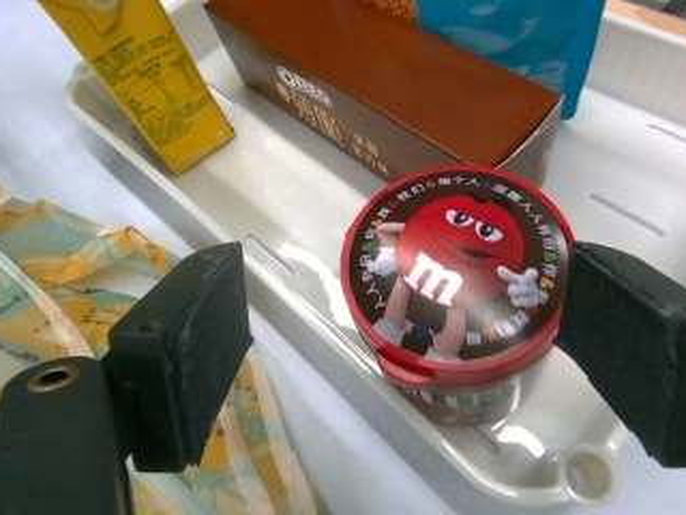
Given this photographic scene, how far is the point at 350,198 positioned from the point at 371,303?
4.75 inches

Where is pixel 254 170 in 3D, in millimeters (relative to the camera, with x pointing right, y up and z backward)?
(-48, 47, -259)

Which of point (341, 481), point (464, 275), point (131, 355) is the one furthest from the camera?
point (341, 481)

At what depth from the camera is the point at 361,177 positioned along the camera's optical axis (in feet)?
0.794

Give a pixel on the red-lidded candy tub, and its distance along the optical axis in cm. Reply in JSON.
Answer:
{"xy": [459, 282], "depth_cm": 11.9}

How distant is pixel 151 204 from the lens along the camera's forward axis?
10.37 inches

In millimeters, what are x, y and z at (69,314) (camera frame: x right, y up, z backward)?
(-101, -21, -180)

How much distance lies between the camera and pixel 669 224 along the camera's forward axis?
19.3 cm

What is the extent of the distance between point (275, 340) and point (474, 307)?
11.6cm

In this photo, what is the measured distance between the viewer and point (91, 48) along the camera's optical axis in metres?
0.199

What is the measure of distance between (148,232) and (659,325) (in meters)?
0.241

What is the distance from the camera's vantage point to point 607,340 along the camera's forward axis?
0.079 meters

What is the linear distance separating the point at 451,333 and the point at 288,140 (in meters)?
0.183

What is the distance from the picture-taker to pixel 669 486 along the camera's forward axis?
151 millimetres

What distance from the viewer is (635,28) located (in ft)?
0.678

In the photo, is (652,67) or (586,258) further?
(652,67)

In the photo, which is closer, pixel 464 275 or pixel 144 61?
pixel 464 275

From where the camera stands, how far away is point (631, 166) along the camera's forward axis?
0.211 metres
